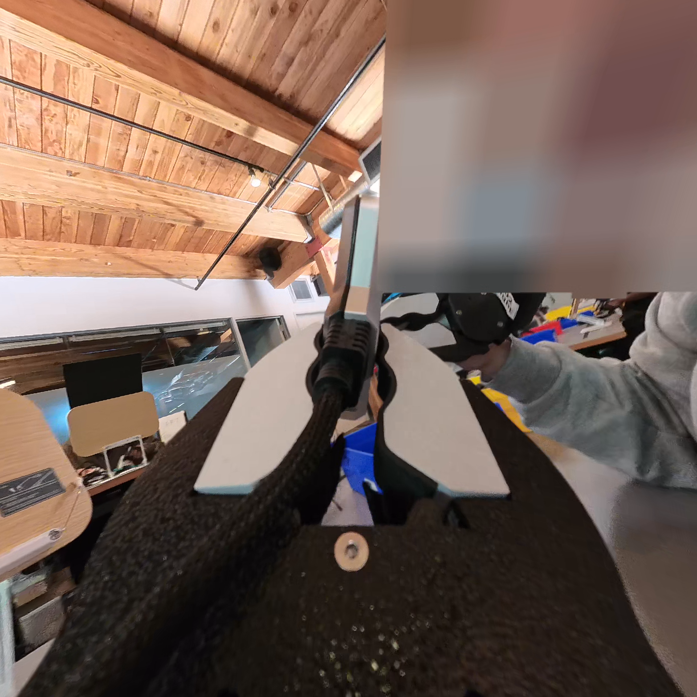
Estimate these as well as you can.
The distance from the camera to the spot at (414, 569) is 4.7 cm.
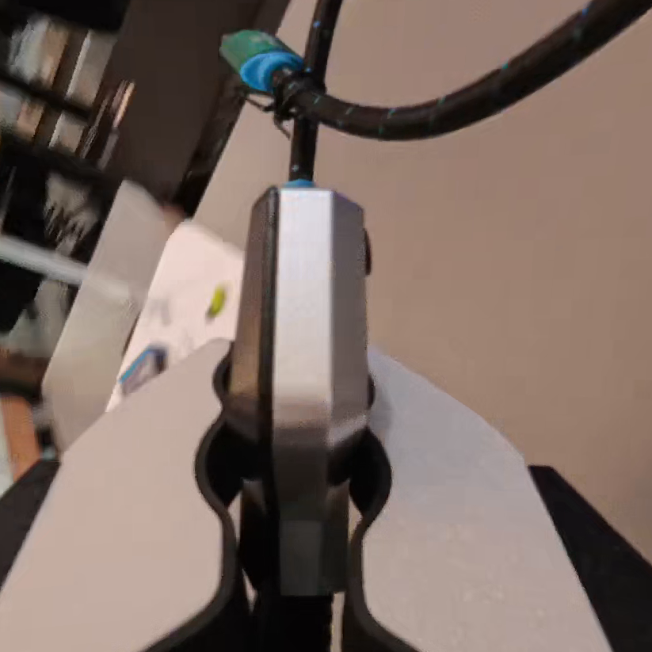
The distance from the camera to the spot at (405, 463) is 9.3 cm.
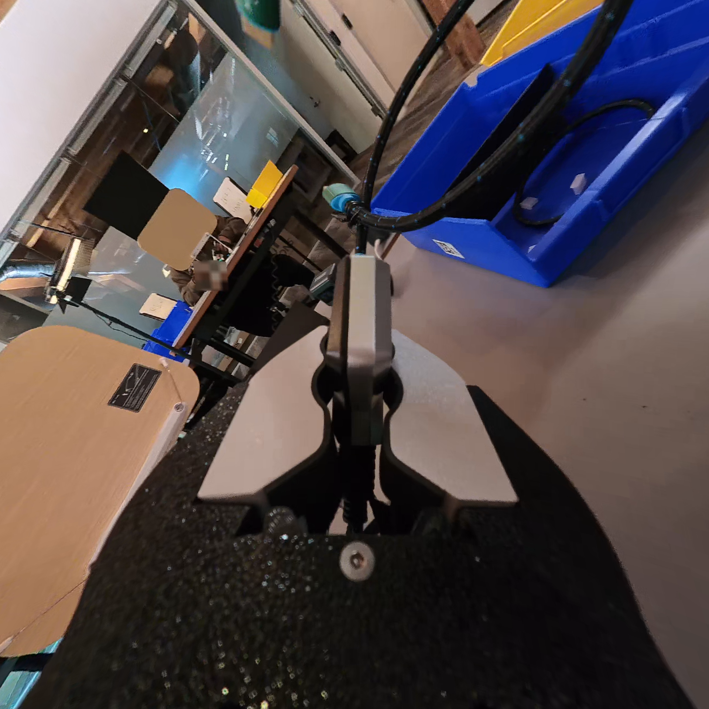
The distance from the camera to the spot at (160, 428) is 42.2 cm.
